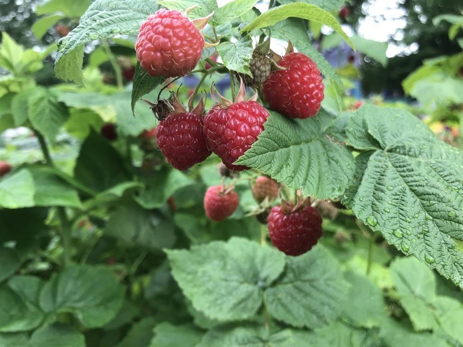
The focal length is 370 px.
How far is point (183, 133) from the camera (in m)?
0.111
